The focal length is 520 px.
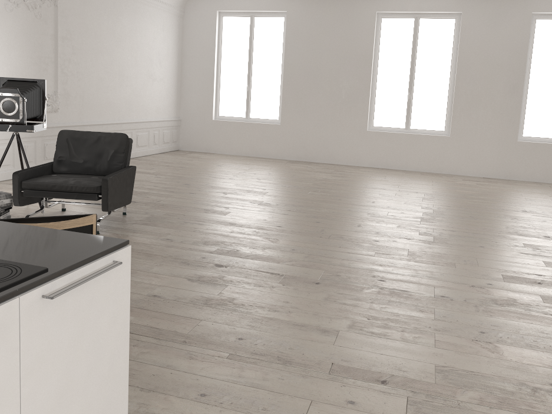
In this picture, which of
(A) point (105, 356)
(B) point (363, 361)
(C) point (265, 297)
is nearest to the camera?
(A) point (105, 356)

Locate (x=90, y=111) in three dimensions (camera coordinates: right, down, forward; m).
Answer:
(-3.44, -1.78, 9.52)

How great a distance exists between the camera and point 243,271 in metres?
4.44

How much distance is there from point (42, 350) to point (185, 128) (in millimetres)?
11711

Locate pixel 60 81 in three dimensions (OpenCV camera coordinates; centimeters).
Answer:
(-364, -212, 865)

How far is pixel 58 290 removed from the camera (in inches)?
64.0

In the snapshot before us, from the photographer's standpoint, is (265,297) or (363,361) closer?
(363,361)

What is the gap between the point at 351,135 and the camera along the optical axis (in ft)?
38.8

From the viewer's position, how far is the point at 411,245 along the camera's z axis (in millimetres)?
5506

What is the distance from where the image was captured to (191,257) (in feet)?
15.5

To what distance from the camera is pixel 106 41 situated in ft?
31.8

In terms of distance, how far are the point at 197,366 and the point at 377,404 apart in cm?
96

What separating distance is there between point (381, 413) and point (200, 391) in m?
0.88

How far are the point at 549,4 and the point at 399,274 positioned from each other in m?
8.54

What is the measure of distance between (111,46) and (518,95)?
8.32 m

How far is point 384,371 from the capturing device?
2958 mm

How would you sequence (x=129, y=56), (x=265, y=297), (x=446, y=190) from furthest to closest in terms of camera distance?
(x=129, y=56)
(x=446, y=190)
(x=265, y=297)

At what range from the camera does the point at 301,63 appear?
466 inches

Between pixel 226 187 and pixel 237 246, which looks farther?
pixel 226 187

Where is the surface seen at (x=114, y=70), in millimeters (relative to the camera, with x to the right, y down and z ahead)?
(-3184, -2679, 10065)

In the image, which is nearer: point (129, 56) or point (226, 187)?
point (226, 187)

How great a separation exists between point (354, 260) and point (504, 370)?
198 centimetres

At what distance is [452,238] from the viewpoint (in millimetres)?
5920
